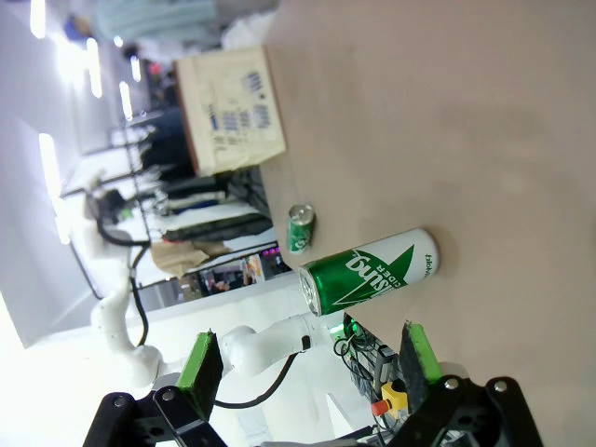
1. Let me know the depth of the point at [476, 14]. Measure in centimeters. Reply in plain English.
The distance between the lens and the point at [476, 14] is 18.5 cm.
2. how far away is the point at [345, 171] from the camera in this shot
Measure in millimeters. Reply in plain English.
From where the picture was taken, the point at [345, 171] is about 490 mm away.
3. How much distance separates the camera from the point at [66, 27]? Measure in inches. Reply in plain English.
Relative to the camera, the point at [66, 27] sits at a depth of 51.4 in.
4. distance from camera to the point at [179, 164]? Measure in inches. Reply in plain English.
Measured from the camera, the point at [179, 164] is 69.3 in away.
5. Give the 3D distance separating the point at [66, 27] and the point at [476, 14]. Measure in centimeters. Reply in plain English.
The straight-line distance between the point at [66, 27] and the point at [476, 14] is 201.6 cm.
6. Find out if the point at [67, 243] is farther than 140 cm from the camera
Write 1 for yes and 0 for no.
1
